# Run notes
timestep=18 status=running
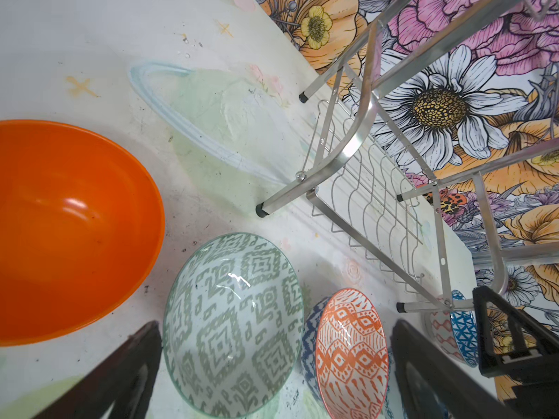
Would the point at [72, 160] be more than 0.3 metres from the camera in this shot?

Nope.

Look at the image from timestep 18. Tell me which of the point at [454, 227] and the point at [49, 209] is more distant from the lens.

The point at [454, 227].

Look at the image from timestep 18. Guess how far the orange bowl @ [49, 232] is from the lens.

0.164 metres.

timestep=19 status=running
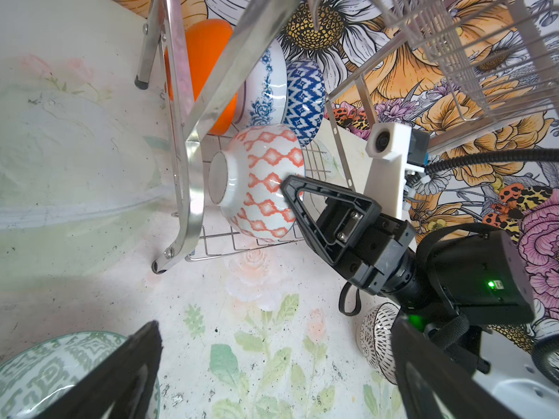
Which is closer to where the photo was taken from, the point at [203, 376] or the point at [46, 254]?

The point at [46, 254].

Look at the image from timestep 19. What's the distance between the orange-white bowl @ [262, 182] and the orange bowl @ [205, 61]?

0.126 metres.

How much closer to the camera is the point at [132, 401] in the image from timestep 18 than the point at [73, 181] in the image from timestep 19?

0.158 metres.

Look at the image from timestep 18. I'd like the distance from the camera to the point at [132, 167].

0.165 metres.

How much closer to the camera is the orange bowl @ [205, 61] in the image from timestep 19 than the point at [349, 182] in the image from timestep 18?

0.214 metres.

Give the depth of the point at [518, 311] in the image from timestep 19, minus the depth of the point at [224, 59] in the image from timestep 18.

-0.131 metres.

